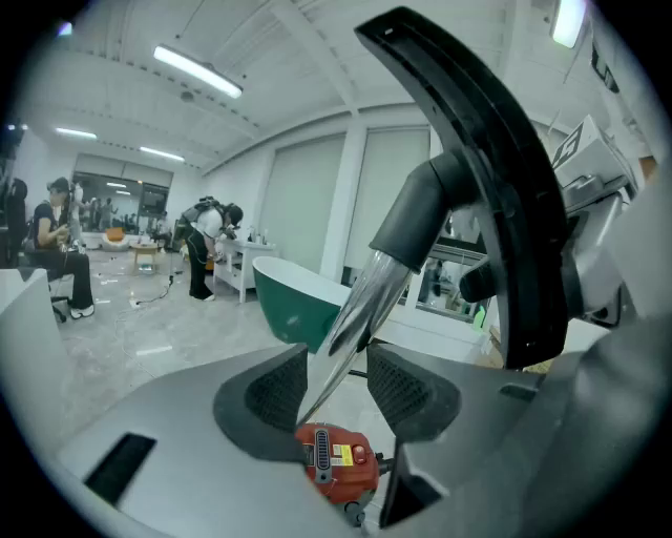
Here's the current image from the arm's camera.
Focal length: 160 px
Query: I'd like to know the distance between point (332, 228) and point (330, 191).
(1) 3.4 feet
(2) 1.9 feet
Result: (2)
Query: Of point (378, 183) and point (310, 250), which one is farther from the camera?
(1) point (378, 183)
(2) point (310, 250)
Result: (2)
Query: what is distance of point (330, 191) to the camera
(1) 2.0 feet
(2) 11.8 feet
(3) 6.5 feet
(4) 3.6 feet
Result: (3)
